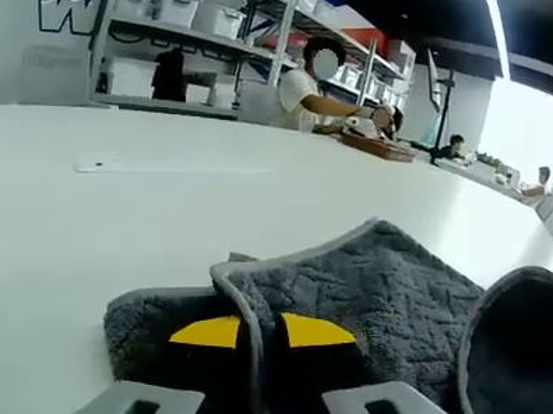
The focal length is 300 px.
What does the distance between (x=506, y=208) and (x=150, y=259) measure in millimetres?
1180

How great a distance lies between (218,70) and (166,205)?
112.99 inches

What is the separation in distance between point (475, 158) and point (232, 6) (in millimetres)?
3284

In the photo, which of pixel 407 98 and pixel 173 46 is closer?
pixel 173 46

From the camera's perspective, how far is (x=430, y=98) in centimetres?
173.7

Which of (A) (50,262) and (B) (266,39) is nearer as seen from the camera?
(A) (50,262)

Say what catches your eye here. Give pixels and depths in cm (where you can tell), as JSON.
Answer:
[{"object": "flat sheet", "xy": [169, 166], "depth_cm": 37.4}, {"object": "grey quilted towel", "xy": [400, 287]}]

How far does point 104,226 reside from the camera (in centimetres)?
19.6

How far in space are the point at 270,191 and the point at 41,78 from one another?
1.767m

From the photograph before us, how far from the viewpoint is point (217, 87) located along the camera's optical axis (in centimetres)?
239.7

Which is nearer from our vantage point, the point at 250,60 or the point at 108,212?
the point at 108,212

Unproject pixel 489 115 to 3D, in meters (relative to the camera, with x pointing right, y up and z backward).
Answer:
(4.088, 1.637, -4.340)

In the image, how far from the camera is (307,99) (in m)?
1.392

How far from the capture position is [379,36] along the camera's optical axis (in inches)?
164.34

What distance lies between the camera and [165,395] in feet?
0.203

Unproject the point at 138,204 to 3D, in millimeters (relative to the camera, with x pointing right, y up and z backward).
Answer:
(-125, 1, -248)

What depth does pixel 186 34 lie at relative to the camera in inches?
69.52

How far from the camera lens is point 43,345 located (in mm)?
89
